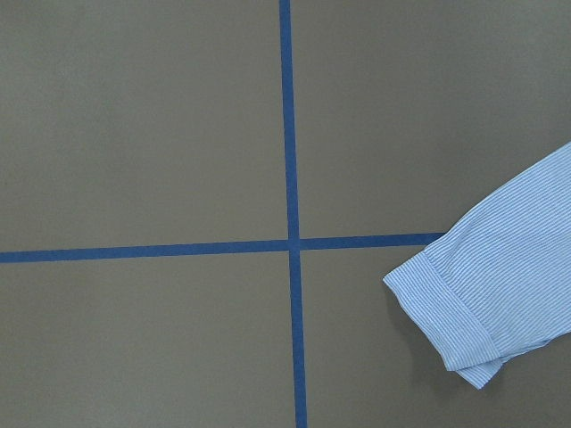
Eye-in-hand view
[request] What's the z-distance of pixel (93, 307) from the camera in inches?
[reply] In camera coordinates, pixel (93, 307) has a depth of 14.7 inches.
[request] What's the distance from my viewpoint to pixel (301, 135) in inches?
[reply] In this image, the depth of pixel (301, 135) is roughly 14.6 inches.
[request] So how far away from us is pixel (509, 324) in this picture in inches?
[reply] Measured from the camera, pixel (509, 324) is 13.4 inches away.
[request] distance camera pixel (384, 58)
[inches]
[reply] The camera is separated from pixel (384, 58) by 14.5 inches.
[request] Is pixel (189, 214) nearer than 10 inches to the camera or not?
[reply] No.
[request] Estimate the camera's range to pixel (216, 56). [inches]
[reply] Looking through the camera, pixel (216, 56) is about 14.9 inches away.
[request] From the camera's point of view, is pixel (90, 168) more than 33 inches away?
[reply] No.
